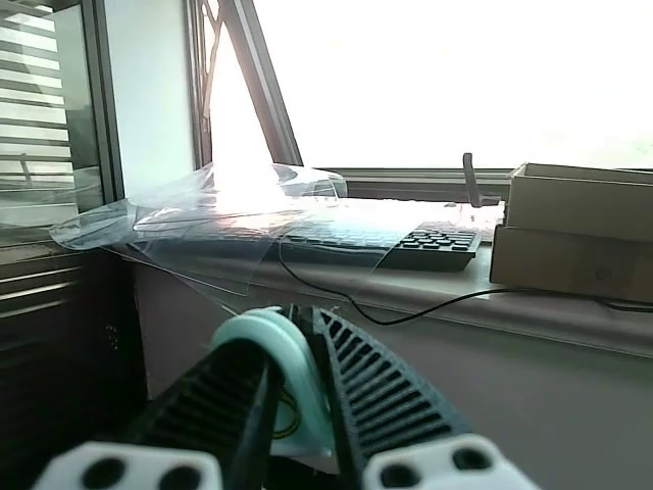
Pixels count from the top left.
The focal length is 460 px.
what is distance of the keyboard seen at <407, 242> to the camera
I need it in centimetres. Just the number.
=> 49.3
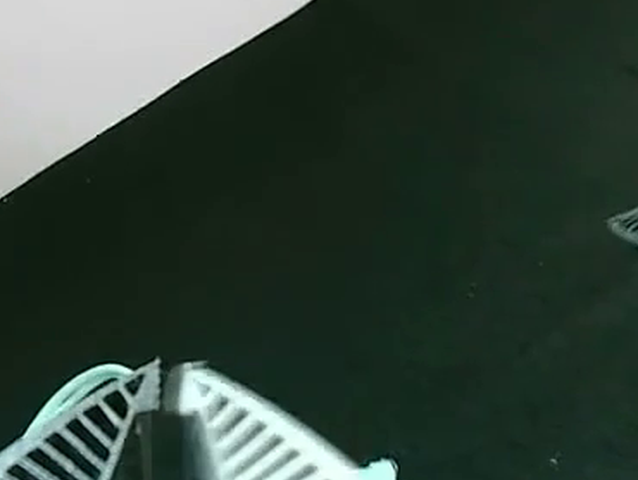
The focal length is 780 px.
what is distance of the spot at pixel <192, 80> to the camera
I need it in centimetres. Just the number.
=> 57.8
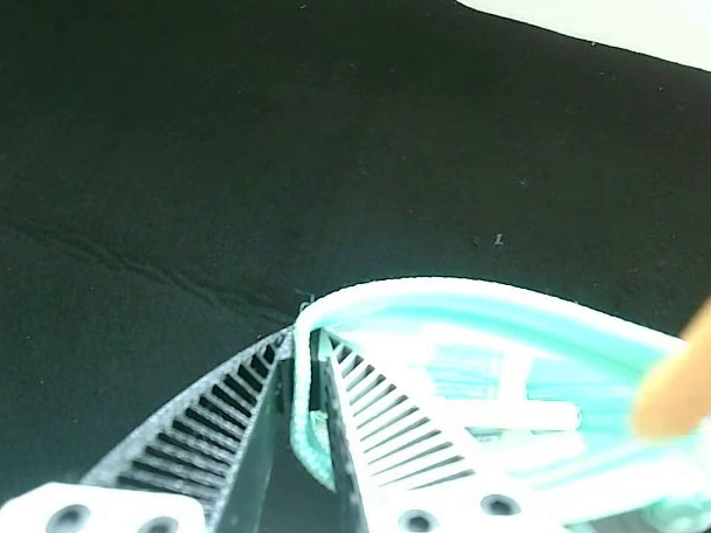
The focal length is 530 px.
what is distance of the pouch seen at <468, 319> to the camera
I need it in centimetres. Just the number.
=> 15.3
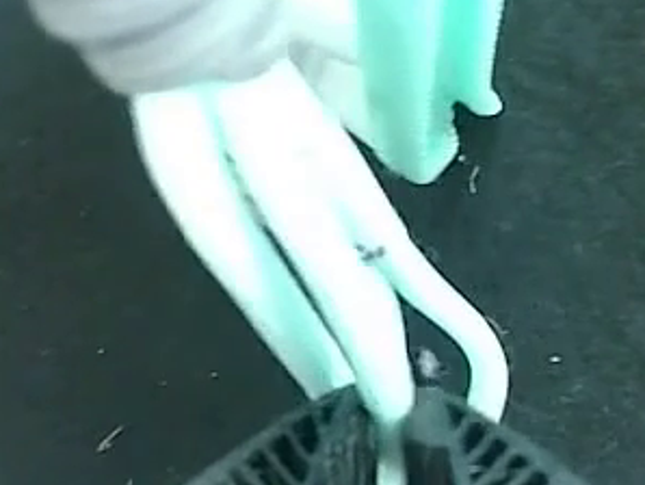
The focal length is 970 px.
what is distance of the spot at pixel <462, 161> to the camera
I need it in centimetres. Just the number.
=> 23.1
